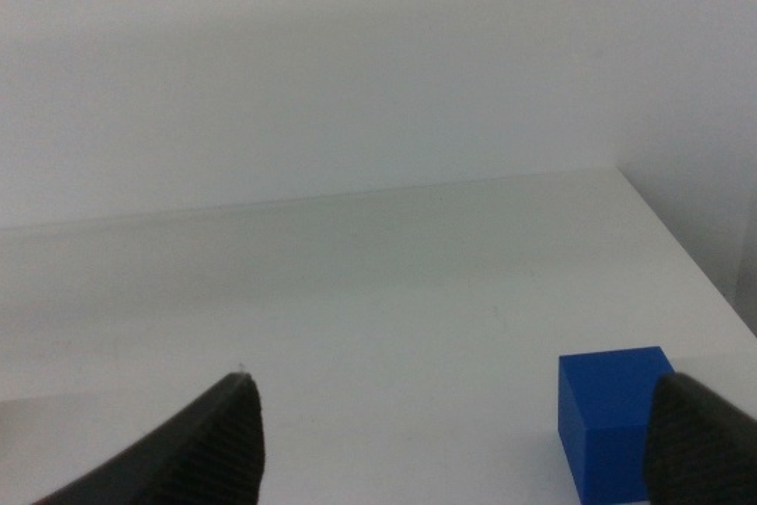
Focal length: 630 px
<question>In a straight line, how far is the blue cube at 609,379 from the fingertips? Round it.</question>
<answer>0.19 m</answer>
